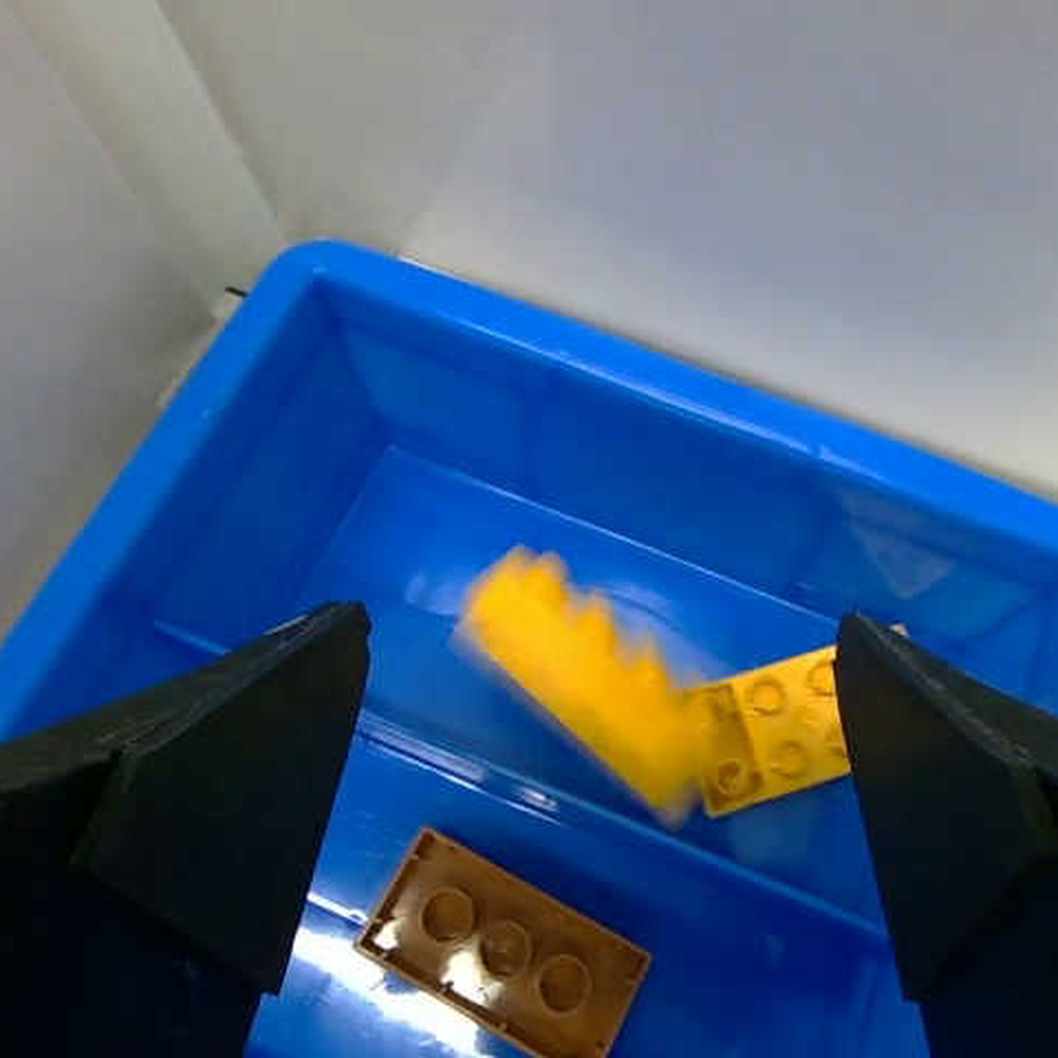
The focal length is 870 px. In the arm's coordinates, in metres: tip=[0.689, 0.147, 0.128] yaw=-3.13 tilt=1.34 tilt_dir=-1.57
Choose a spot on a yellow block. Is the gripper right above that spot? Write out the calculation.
Yellow block: pixel (613, 695)
Going straight down, the gripper lands at: (587, 713)
Offset right in the image: about 0.005 m
Offset up in the image: about 0.005 m
Image right, in the arm's axes = (cos(yaw), sin(yaw)) = (cos(-3.13), sin(-3.13)) = (-1.000, -0.012)
Image up, in the arm's axes = (-sin(yaw), cos(yaw)) = (0.012, -1.000)
Move = offset right * image right + offset up * image up = 0.005 * (-1.000, -0.012) + 0.005 * (0.012, -1.000) = (-0.005, -0.005) m
Target = tip + move = (0.689, 0.147) + (-0.005, -0.005) = (0.684, 0.142) m
Distance to move = sqrt((-0.005)^2 + (-0.005)^2) = 0.007 m
Lined up (within 0.02 m)? 0.007 < 0.02, so yes
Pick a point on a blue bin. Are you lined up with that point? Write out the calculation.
Blue bin: pixel (389, 424)
Going straight down, the gripper lands at: (587, 713)
Offset right in the image: about -0.060 m
Offset up in the image: about 0.088 m
Image right, in the arm's axes = (cos(yaw), sin(yaw)) = (cos(-3.13), sin(-3.13)) = (-1.000, -0.012)
Image up, in the arm's axes = (-sin(yaw), cos(yaw)) = (0.012, -1.000)
Move = offset right * image right + offset up * image up = -0.060 * (-1.000, -0.012) + 0.088 * (0.012, -1.000) = (0.061, -0.087) m
Target = tip + move = (0.689, 0.147) + (0.061, -0.087) = (0.750, 0.060) m
Distance to move = sqrt(0.061^2 + (-0.087)^2) = 0.106 m
Lined up (within 0.02 m)? 0.106 >= 0.02, so no
